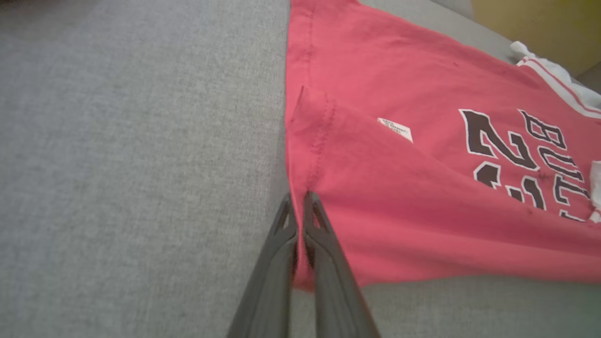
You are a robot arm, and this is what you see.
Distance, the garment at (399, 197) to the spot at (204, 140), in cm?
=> Around 10.9 cm.
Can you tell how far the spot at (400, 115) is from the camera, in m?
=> Around 0.168 m.
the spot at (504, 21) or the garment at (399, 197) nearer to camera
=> The garment at (399, 197).
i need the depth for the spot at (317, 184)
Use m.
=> Around 0.112 m.
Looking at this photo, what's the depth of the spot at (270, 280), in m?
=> Around 0.063 m.
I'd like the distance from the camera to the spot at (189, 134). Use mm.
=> Around 120 mm.
